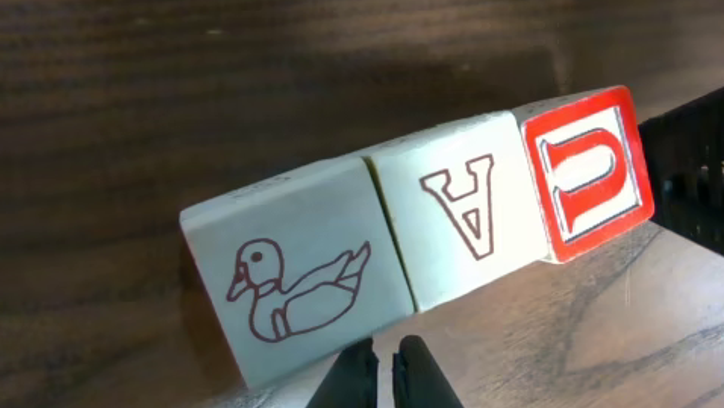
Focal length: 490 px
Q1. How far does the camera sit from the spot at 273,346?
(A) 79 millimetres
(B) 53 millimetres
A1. (A) 79 millimetres

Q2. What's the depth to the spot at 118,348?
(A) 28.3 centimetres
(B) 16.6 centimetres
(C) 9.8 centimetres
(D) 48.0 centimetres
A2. (C) 9.8 centimetres

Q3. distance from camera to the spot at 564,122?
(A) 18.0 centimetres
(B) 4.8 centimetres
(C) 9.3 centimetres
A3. (C) 9.3 centimetres

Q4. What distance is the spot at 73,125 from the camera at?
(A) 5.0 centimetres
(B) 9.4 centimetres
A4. (B) 9.4 centimetres

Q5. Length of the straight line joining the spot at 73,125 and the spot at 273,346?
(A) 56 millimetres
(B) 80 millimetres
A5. (A) 56 millimetres

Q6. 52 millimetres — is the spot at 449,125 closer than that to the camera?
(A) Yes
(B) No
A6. (B) No

